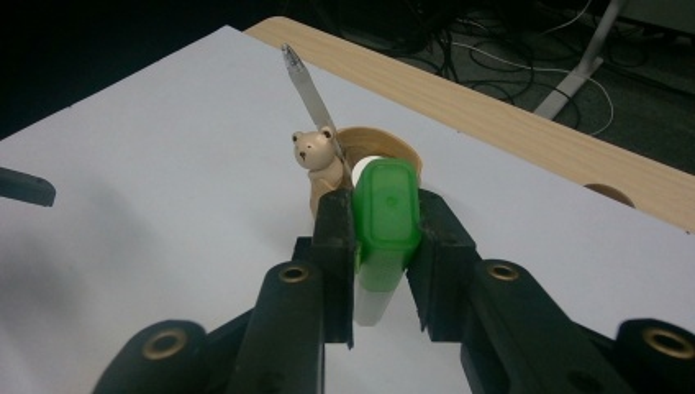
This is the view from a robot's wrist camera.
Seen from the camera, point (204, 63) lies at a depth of 48.8 cm.
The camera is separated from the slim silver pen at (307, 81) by 21.3 cm.
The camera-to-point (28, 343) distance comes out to 26.2 cm.
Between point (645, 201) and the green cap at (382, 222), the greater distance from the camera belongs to point (645, 201).
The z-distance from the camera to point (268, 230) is 31.1 cm.
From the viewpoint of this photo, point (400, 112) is 40.0 cm away.
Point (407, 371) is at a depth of 23.3 cm.
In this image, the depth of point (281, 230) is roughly 31.0 cm.
